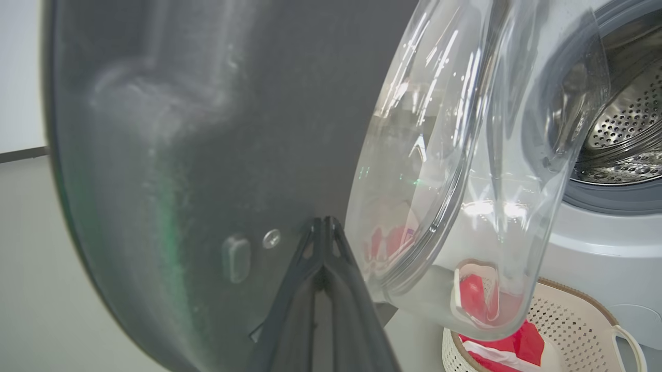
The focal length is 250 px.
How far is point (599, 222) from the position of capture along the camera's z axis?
0.413 m

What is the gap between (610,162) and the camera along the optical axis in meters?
0.373

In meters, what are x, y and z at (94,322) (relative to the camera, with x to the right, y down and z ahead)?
(-0.446, 0.274, 0.468)

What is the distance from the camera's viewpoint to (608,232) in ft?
1.344

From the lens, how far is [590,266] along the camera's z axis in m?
0.438

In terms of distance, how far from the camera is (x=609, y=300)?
17.84 inches

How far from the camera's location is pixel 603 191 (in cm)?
39.3

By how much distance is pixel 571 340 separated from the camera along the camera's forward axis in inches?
17.82

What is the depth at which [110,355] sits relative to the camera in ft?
1.443

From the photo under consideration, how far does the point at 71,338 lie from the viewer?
0.443 meters
